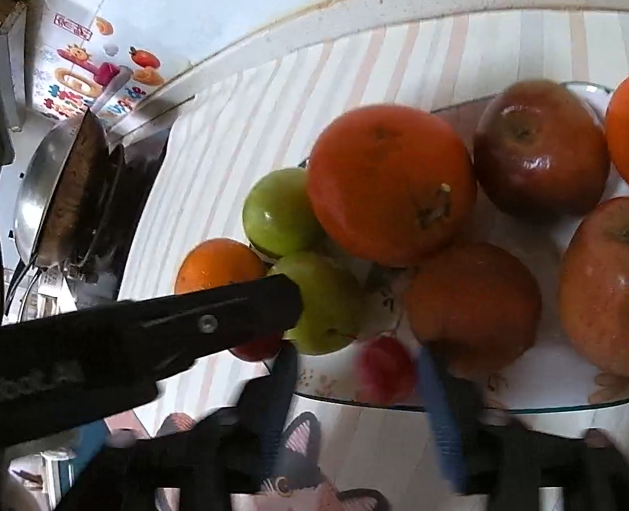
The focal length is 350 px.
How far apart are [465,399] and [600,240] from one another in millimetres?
63

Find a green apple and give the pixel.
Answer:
(329, 312)

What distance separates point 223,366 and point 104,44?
53.8cm

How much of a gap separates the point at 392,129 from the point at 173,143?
47.7 cm

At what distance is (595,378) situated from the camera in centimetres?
10.4

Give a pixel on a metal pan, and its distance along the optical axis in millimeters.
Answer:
(58, 193), 423 millimeters

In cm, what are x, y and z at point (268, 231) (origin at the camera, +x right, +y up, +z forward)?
(-2.6, 1.3, 19.9)

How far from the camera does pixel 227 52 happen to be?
39.6cm

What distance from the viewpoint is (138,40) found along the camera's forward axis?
410 millimetres

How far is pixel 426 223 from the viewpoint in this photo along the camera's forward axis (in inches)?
5.13

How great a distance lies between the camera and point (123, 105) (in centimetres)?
68.6

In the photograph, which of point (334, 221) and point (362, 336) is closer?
point (334, 221)

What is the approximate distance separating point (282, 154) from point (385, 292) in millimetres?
175

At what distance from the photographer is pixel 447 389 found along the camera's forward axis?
0.087 m

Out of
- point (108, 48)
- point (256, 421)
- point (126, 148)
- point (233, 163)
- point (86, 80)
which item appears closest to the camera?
point (256, 421)

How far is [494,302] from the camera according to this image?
0.111 m

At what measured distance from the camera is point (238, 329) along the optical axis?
0.341 ft

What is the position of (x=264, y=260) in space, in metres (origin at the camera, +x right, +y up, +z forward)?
(-0.030, -0.003, 0.211)

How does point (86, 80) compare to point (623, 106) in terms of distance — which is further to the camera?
point (86, 80)
